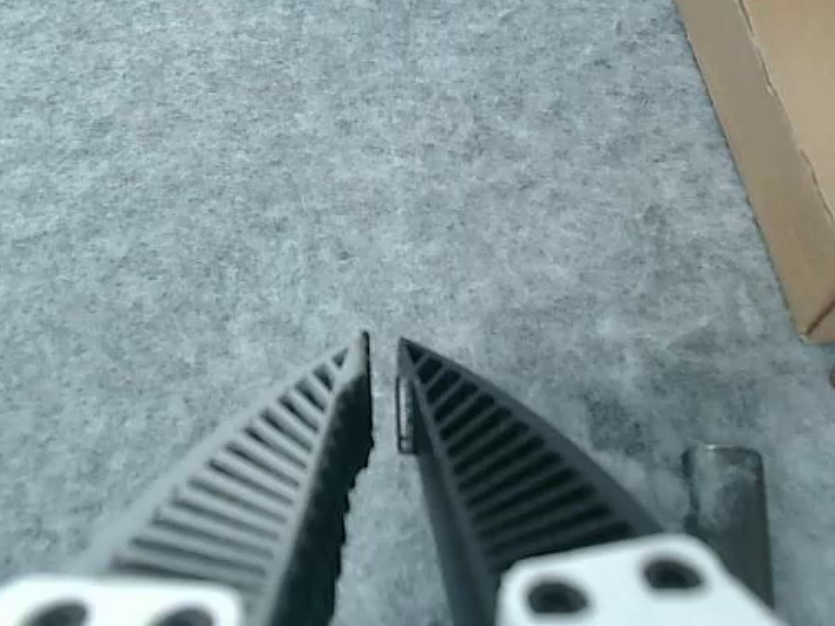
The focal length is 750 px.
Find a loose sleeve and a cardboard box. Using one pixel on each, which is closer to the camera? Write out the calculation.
Loose sleeve: at (728, 492), depth ≈ 17.3 cm
Cardboard box: at (748, 80), depth ≈ 22.0 cm
Comparison: 17.3 < 22.0
Closer: loose sleeve
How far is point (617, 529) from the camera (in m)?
0.08
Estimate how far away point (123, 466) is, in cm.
18.4
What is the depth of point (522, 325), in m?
0.20
